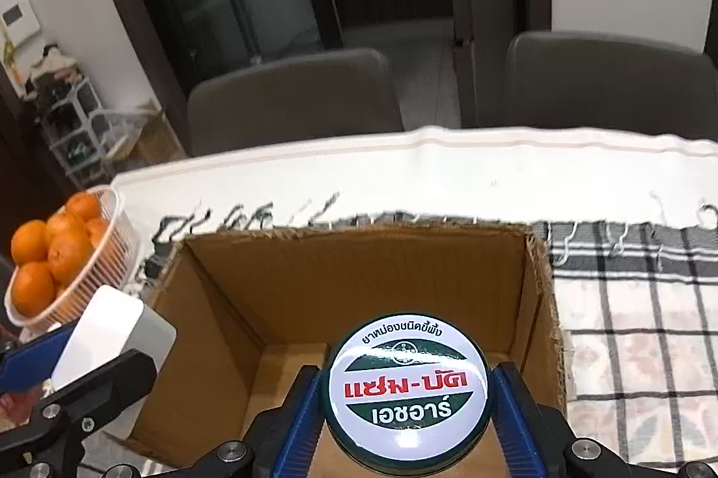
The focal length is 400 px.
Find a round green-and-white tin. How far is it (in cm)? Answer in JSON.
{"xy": [405, 387], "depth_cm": 10.5}
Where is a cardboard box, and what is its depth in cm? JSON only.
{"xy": [257, 305], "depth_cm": 29.5}
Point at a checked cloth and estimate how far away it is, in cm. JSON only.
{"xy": [698, 340], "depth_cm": 29.3}
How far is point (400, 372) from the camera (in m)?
0.108
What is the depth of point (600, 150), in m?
0.471
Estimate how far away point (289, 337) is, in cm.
33.1
